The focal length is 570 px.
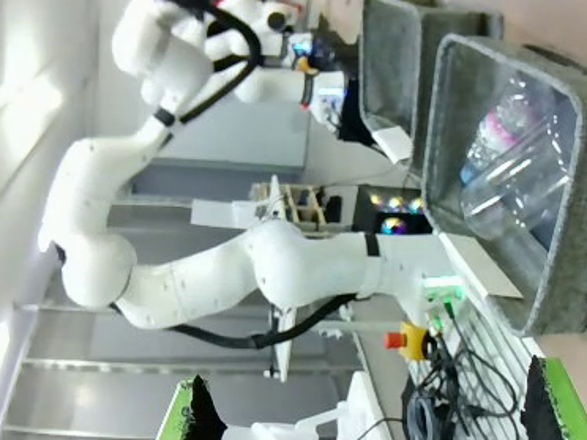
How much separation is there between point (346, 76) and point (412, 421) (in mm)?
1255

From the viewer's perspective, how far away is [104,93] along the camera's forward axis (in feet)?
18.931

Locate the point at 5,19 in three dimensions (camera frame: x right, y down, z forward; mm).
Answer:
(-1810, -1241, 3124)

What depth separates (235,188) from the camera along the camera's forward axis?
585.8 cm

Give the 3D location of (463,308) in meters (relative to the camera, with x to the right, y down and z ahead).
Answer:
(0.305, 0.160, 0.996)

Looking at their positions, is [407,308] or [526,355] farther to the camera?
[407,308]

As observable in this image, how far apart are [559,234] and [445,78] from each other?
0.280 meters

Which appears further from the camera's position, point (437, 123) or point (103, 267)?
point (103, 267)

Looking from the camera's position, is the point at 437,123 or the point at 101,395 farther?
the point at 101,395

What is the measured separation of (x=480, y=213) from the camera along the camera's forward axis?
62.0cm

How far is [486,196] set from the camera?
605 mm

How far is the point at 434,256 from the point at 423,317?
139 millimetres

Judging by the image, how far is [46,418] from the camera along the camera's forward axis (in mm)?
3126

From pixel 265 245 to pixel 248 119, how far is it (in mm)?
4789

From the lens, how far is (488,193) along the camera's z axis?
604 millimetres

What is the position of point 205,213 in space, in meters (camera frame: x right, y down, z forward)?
(-0.495, -0.037, 3.210)

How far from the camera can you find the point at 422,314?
1058 millimetres

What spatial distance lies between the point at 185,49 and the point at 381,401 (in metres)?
0.881

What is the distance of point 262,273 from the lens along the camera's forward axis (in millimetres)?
968

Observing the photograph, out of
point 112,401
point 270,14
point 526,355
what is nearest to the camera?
point 526,355

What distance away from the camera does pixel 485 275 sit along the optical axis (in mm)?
546

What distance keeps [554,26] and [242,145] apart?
528.1 cm

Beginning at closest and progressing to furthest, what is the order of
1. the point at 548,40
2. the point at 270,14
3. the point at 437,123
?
the point at 548,40
the point at 437,123
the point at 270,14
